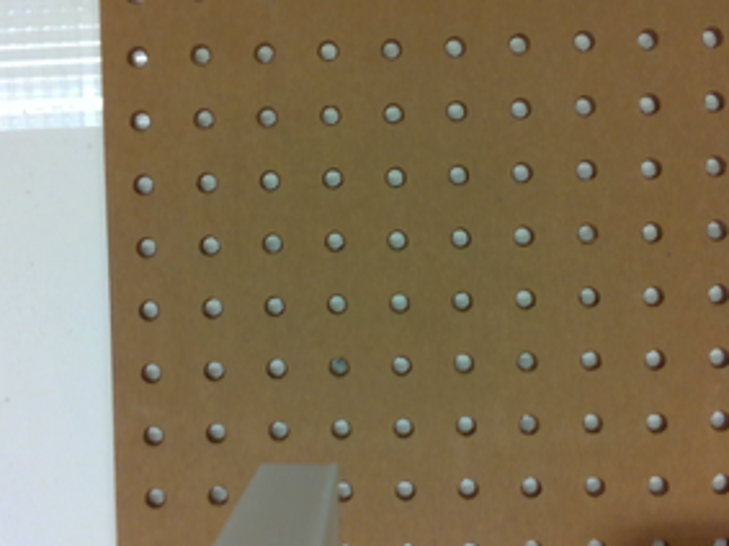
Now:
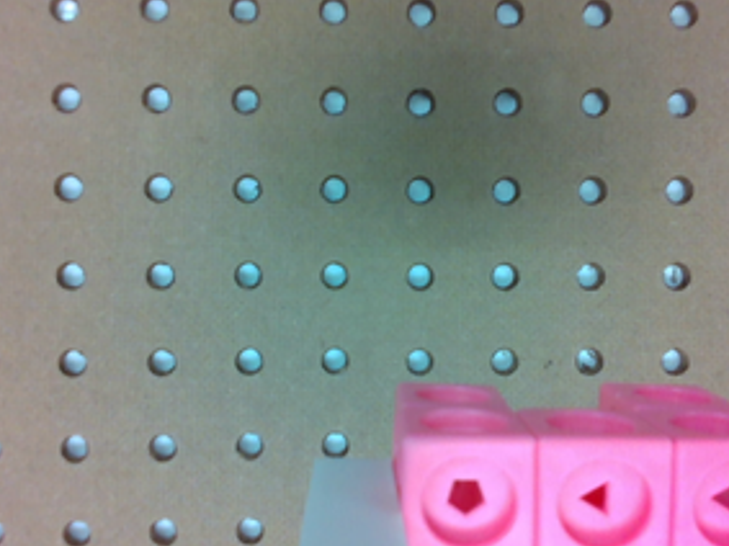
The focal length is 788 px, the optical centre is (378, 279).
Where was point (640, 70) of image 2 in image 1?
out of view
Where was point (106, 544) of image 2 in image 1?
out of view
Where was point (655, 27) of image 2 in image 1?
out of view
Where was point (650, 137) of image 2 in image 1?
out of view
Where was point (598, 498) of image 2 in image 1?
out of view
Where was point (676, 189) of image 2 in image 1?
out of view
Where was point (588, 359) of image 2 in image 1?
out of view
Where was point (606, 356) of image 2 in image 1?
out of view
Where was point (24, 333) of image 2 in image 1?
out of view
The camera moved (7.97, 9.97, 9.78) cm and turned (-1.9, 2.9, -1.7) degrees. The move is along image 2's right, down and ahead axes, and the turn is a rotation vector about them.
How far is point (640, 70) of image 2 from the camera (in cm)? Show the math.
Match in image 1: out of view, so can't triangulate
Depth by eye: about 22.3 cm
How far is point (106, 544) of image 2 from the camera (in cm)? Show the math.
Match in image 1: out of view, so can't triangulate
Depth by eye: about 22.6 cm
